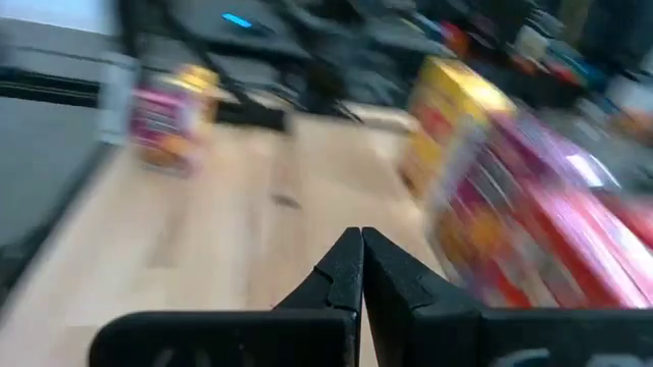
Prompt: I need to know which is nearer the camera, point (559, 346) or point (60, 90). Tell me briefly.
Response: The closer one is point (559, 346).

Prompt: Going by depth from the camera, is point (567, 238) the nearer one relative to point (134, 283)? Return a boolean.
Response: true

Prompt: Does point (636, 171) or point (149, 179) sit farther from the camera? Tell me briefly.
Response: Point (636, 171), I'd say.

Prompt: How far does the camera sit from point (436, 132)? Tell me briefly.
Response: 30.5 centimetres.

Prompt: What's the spatial distance between point (60, 90) and point (559, 346)? Tell me briefly.
Response: Close to 79.2 centimetres.

